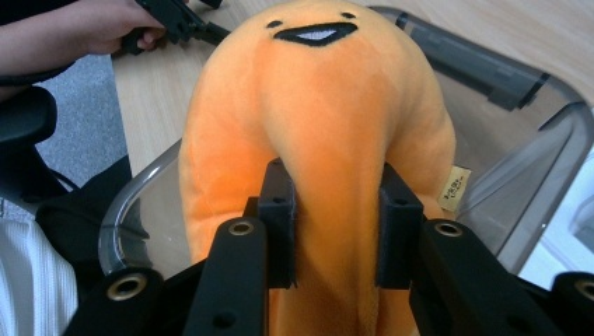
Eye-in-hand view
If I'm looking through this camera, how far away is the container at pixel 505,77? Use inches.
Approx. 7.3 inches.
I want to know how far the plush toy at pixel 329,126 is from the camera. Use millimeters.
Approx. 80 millimeters.
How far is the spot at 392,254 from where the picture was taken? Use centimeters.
Approx. 7.8 centimeters.
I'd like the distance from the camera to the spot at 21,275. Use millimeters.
Approx. 281 millimeters.
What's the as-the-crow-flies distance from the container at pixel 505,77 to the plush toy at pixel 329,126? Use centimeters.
Approx. 16.5 centimeters.
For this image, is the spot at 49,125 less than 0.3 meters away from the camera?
No.
